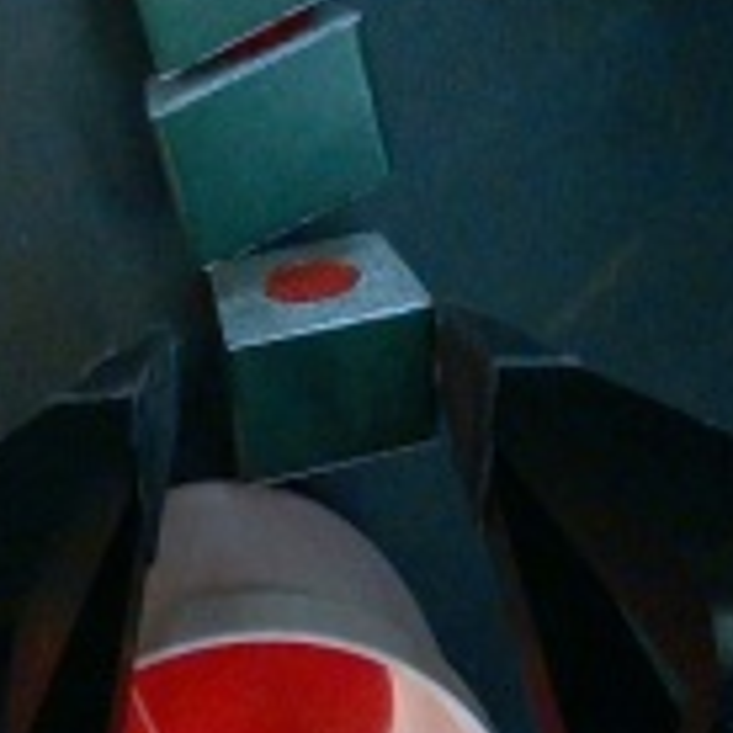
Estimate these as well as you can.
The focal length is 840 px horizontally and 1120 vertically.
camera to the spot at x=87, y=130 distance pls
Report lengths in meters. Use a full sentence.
The depth of the spot at x=87, y=130 is 0.155 m.

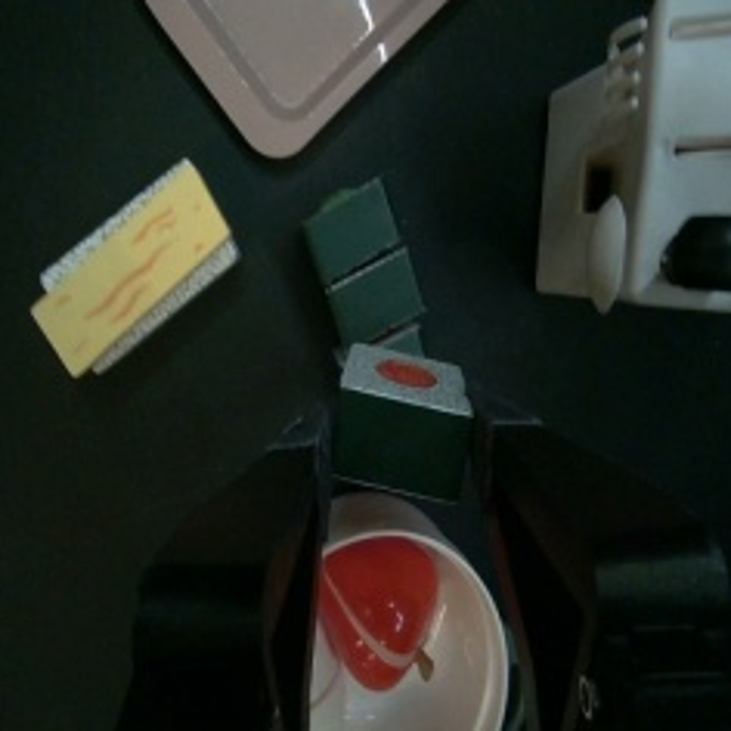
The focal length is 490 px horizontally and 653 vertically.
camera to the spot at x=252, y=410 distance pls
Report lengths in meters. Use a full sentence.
The depth of the spot at x=252, y=410 is 0.232 m.

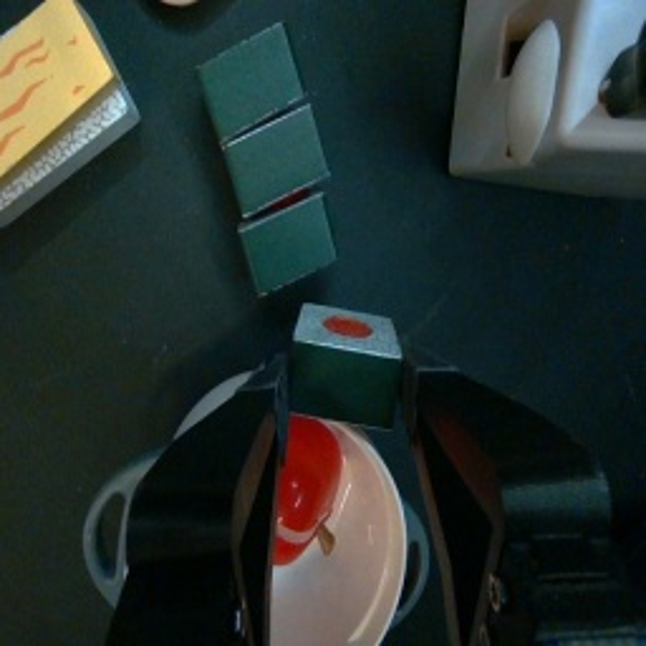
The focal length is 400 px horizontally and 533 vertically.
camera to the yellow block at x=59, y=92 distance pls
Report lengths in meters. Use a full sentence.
The depth of the yellow block at x=59, y=92 is 0.137 m.

